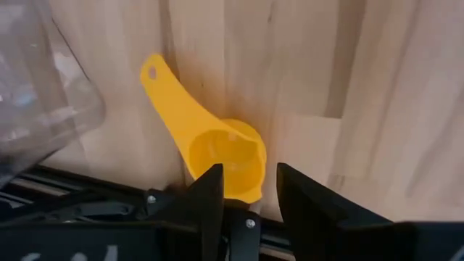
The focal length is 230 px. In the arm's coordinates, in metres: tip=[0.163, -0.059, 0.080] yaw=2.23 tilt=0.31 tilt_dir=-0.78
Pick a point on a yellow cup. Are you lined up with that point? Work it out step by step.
Yellow cup: at (210, 141)
Spot straight below the gripper: (276, 111)
Gap right in the picture ~ -0.051 m
Gap up in the picture ~ -0.026 m
Picture right, in the arm's axes = (cos(yaw), sin(yaw)) = (cos(2.23), sin(2.23)) = (-0.612, 0.790)
Picture up, in the arm's axes = (-sin(yaw), cos(yaw)) = (-0.790, -0.612)
Move = gap right * picture right + gap up * picture up = -0.051 * (-0.612, 0.790) + (-0.026) * (-0.790, -0.612) = (0.052, -0.024) m
New position = tip + move = (0.163, -0.059) + (0.052, -0.024) = (0.215, -0.083) m
Distance to move = sqrt(0.052**2 + (-0.024)**2) = 0.057 m
Lined up (within 0.02 m)? 0.057 >= 0.02, so no
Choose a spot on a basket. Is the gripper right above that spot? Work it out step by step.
Basket: at (40, 94)
Spot straight below the gripper: (276, 111)
Gap right in the picture ~ -0.270 m
Gap up in the picture ~ -0.007 m (measured in the arm's xy plane; from this camera angle, the point appears above the landing spot)
Picture right, in the arm's axes = (cos(yaw), sin(yaw)) = (cos(2.23), sin(2.23)) = (-0.612, 0.790)
Picture up, in the arm's axes = (-sin(yaw), cos(yaw)) = (-0.790, -0.612)
Move = gap right * picture right + gap up * picture up = -0.270 * (-0.612, 0.790) + (-0.007) * (-0.790, -0.612) = (0.171, -0.209) m
New position = tip + move = (0.163, -0.059) + (0.171, -0.209) = (0.334, -0.268) m
Distance to move = sqrt(0.171**2 + (-0.209)**2) = 0.270 m
Lined up (within 0.02 m)? 0.270 >= 0.02, so no
